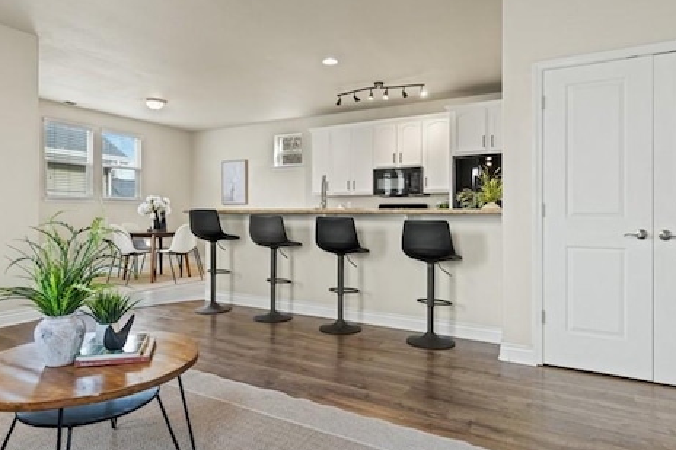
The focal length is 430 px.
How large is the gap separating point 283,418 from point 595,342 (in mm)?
2108

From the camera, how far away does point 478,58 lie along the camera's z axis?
4813 mm

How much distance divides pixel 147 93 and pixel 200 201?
3158 millimetres

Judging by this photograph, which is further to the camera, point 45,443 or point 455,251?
point 455,251

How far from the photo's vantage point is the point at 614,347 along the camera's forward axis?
9.33ft

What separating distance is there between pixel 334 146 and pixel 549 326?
483cm

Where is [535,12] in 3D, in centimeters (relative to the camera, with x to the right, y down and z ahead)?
(140, -151, 307)

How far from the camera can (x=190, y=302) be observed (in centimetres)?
516

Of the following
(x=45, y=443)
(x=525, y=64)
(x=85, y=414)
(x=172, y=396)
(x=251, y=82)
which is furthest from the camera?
(x=251, y=82)

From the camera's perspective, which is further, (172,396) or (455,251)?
(455,251)

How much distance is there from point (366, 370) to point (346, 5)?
2863mm

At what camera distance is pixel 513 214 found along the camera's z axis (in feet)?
10.3

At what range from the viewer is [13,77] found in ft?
13.2

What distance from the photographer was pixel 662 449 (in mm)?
1955

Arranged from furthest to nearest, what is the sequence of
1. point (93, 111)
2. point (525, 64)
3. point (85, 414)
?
point (93, 111) → point (525, 64) → point (85, 414)

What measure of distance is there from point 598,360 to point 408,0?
9.83ft

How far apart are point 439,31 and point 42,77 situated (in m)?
4.78

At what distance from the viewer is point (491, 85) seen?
5841 mm

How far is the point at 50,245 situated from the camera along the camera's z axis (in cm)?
176

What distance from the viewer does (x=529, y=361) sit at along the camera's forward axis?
3048 millimetres

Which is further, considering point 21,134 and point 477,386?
point 21,134

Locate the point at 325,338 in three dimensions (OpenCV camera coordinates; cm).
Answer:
(-11, 97, 369)

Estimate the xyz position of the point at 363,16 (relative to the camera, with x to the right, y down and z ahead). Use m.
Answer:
(0.22, -1.82, 3.76)
